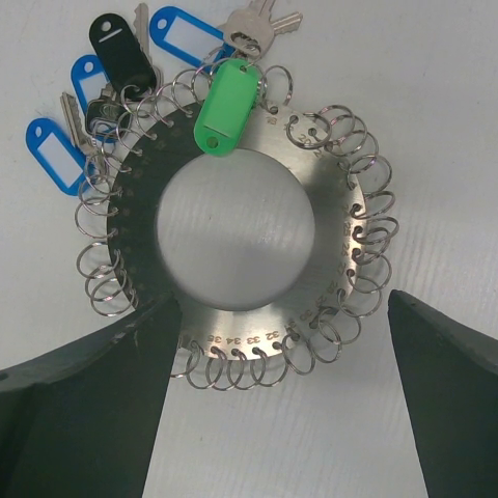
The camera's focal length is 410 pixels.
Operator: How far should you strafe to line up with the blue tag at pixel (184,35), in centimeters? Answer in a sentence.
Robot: Seen from the wrist camera, the blue tag at pixel (184,35) is offset from the fingertips by 5.3 centimeters to the left.
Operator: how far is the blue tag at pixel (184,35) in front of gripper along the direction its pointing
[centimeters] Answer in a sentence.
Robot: The fingertips would come level with the blue tag at pixel (184,35) after a forward move of 14.2 centimeters.
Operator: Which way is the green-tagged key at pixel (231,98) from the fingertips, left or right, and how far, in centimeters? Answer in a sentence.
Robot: The left/right gap between the gripper fingers and the green-tagged key at pixel (231,98) measures 2.6 centimeters to the left.
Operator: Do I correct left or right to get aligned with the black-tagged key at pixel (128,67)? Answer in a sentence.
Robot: The black-tagged key at pixel (128,67) is positioned to the gripper's left.
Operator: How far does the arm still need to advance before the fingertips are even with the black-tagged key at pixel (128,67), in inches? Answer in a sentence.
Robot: Moving straight along its axis, the tool tip reaches the level of the black-tagged key at pixel (128,67) after 5.1 inches.
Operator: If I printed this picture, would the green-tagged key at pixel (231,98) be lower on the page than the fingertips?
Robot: No.
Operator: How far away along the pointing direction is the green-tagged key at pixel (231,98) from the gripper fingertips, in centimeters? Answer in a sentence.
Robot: In the pointing direction, the distance still to close between the jaws and the green-tagged key at pixel (231,98) is 10.4 centimeters.
